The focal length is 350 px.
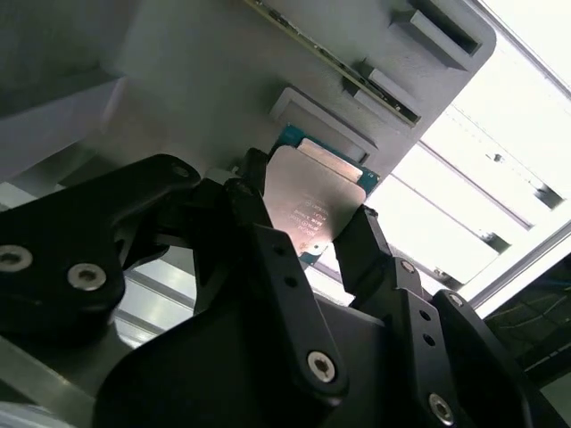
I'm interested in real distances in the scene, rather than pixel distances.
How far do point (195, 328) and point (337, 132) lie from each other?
0.131 metres

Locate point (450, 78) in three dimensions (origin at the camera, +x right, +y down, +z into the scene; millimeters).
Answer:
(81, -65, 172)

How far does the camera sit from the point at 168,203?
0.333ft

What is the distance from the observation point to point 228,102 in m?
0.179

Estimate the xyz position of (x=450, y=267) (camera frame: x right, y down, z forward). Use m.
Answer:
(0.111, 0.037, 0.236)

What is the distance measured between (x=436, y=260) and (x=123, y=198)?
0.207 metres

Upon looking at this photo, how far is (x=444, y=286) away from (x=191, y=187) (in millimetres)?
209

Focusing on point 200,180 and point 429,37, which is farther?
point 429,37

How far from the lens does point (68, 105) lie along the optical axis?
0.136 meters

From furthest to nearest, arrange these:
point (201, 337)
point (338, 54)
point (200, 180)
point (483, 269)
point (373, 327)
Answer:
1. point (483, 269)
2. point (338, 54)
3. point (200, 180)
4. point (373, 327)
5. point (201, 337)

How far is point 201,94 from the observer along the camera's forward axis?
0.580ft

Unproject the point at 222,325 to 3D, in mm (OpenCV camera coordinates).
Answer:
(-12, 23, 71)

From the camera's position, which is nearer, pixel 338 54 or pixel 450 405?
pixel 450 405

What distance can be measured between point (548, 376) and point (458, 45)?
133.3 cm

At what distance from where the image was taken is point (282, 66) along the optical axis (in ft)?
0.558

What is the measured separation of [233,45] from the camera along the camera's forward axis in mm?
166

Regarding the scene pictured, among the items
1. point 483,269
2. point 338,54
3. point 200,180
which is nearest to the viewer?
point 200,180

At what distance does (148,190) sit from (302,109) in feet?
0.326

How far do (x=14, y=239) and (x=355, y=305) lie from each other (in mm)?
96

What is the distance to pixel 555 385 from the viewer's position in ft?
3.469

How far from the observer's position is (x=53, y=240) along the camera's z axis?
0.065m

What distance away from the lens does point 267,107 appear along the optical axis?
0.179 m

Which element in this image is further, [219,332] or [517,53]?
[517,53]
